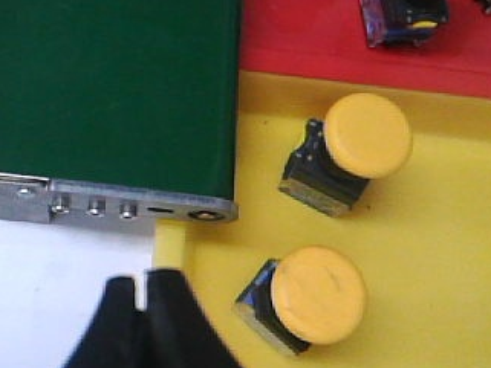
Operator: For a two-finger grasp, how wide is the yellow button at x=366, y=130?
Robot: about 36 mm
